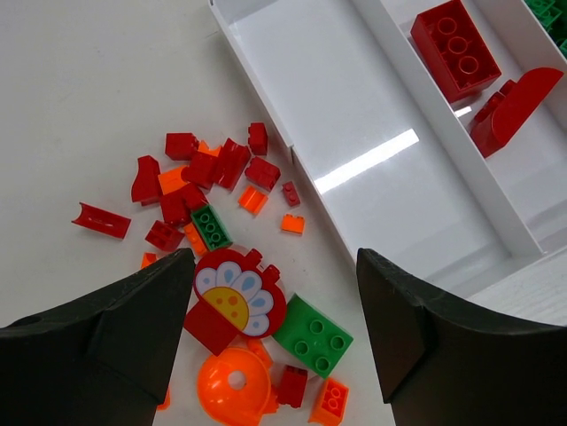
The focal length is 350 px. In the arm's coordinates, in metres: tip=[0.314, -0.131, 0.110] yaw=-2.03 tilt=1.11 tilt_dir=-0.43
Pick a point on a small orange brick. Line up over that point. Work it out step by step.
Small orange brick: at (292, 224)
Going straight down, the gripper lands at: (288, 270)
Error right in the image ≈ 0.004 m
Error up in the image ≈ 0.032 m
Image right, in the arm's axes = (cos(yaw), sin(yaw)) = (cos(-2.03), sin(-2.03)) = (-0.443, -0.896)
Image up, in the arm's axes = (-sin(yaw), cos(yaw)) = (0.896, -0.443)
Move = error right · image right + error up · image up = 0.004 · (-0.443, -0.896) + 0.032 · (0.896, -0.443) = (0.027, -0.018) m
Target = tip + move = (0.314, -0.131) + (0.027, -0.018) = (0.341, -0.149) m
Length of the move = √(0.027² + (-0.018)²) = 0.032 m
Lined up before the move (within 0.02 m)? 0.032 ≥ 0.02, so no
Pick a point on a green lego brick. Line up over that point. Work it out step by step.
Green lego brick: at (307, 335)
Going straight down, the gripper lands at: (288, 270)
Error right in the image ≈ 0.013 m
Error up in the image ≈ -0.042 m
Image right, in the arm's axes = (cos(yaw), sin(yaw)) = (cos(-2.03), sin(-2.03)) = (-0.443, -0.896)
Image up, in the arm's axes = (-sin(yaw), cos(yaw)) = (0.896, -0.443)
Move = error right · image right + error up · image up = 0.013 · (-0.443, -0.896) + (-0.042) · (0.896, -0.443) = (-0.043, 0.007) m
Target = tip + move = (0.314, -0.131) + (-0.043, 0.007) = (0.271, -0.124) m
Length of the move = √((-0.043)² + 0.007²) = 0.044 m
Lined up before the move (within 0.02 m)? 0.044 ≥ 0.02, so no
